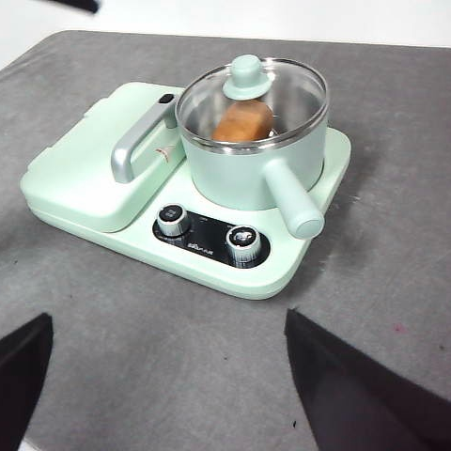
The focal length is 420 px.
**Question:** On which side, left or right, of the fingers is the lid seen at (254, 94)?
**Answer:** right

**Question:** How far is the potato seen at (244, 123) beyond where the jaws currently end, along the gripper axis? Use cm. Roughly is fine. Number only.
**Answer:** 34

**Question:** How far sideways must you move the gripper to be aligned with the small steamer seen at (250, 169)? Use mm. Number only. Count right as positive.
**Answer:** 81

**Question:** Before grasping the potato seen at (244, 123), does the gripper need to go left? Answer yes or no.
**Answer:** no

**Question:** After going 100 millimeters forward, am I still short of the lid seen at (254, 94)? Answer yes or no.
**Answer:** yes

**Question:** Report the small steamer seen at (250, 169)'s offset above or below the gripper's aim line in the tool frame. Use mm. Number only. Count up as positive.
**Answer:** -29

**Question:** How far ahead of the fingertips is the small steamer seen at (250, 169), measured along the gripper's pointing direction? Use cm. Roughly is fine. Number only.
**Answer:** 30

